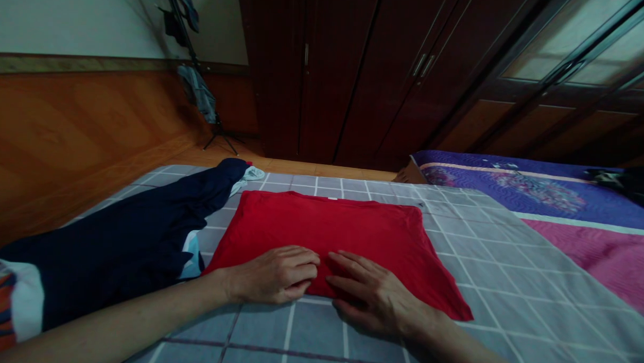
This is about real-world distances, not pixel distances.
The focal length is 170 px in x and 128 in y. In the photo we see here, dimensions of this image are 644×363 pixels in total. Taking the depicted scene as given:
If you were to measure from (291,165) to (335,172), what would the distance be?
46.2 cm

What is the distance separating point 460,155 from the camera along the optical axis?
1096 millimetres

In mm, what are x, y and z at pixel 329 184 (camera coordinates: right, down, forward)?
(20, 12, 479)

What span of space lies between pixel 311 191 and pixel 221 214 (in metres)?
0.226

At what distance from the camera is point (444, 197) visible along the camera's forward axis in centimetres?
48.4

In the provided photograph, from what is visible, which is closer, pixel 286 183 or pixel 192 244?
pixel 192 244

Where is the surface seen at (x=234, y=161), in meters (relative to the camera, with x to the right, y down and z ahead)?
(-0.255, -0.078, 0.469)

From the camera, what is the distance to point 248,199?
0.377 meters

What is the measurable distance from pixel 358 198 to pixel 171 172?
0.524 metres

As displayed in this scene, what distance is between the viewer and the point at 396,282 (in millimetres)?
244

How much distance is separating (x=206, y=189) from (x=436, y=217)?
54.4 cm

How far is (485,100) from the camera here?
44.18 inches

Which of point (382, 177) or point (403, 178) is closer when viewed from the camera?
point (403, 178)

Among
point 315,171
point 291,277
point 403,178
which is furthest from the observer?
point 315,171

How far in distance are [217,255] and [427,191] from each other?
552 mm

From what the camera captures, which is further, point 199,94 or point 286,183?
point 199,94

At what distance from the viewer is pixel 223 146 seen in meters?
1.884

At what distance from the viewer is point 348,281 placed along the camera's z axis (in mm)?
235

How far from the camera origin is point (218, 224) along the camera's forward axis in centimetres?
34.0

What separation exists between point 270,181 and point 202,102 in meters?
1.434

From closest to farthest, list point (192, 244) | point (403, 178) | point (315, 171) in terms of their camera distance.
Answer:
point (192, 244), point (403, 178), point (315, 171)

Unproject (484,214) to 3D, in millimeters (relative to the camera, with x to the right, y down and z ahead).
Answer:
(413, 111, 444)

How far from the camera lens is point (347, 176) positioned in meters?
1.667
